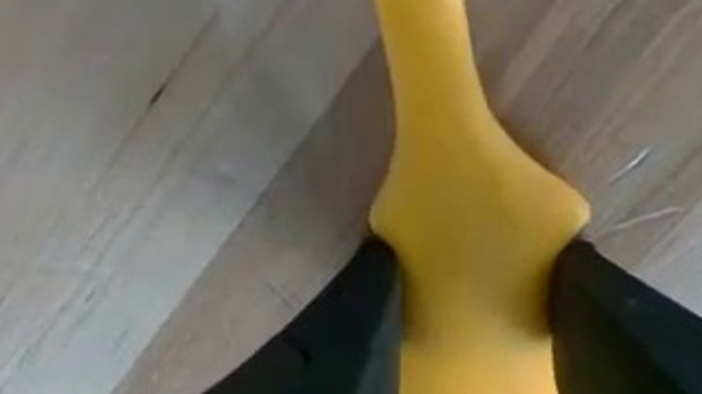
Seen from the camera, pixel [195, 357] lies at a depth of 3.8 inches.
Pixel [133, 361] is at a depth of 3.9 inches.
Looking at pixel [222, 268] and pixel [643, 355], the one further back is pixel [222, 268].
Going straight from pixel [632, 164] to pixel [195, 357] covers 2.4 inches.
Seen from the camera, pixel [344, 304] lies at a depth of 3.2 inches.
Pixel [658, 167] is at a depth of 3.1 inches.
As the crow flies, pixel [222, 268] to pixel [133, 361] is 0.8 inches.
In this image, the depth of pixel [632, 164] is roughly 3.1 inches.
